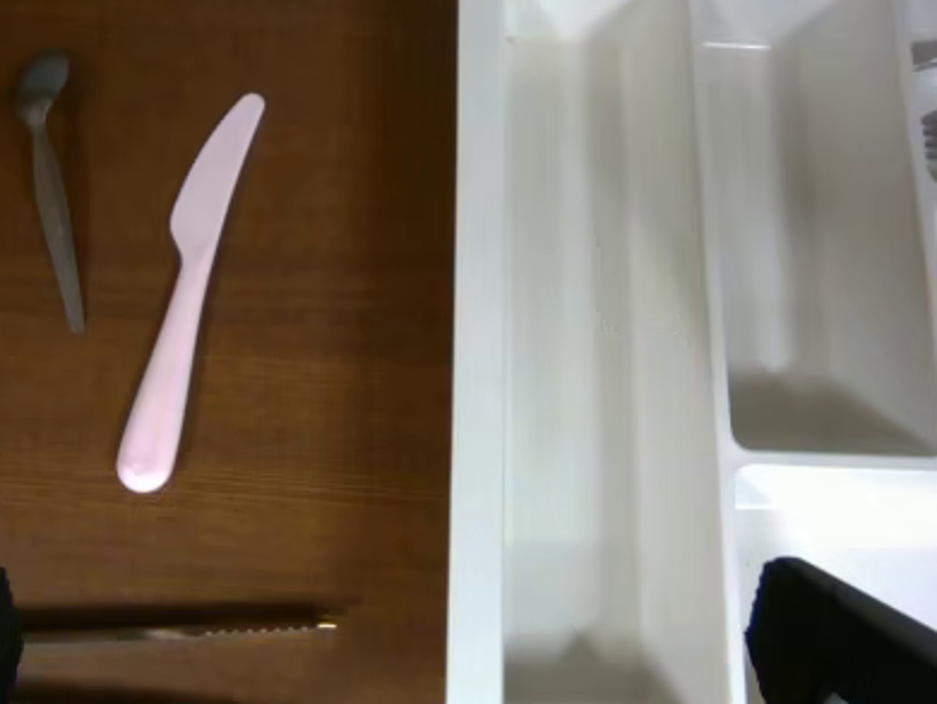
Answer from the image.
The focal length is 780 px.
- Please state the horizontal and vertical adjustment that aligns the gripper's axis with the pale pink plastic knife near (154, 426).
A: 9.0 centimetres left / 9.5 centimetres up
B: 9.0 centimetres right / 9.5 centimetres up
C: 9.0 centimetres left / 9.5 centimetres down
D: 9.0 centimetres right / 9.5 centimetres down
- C
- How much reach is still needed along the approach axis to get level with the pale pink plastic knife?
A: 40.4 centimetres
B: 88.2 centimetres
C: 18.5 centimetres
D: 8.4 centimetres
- C
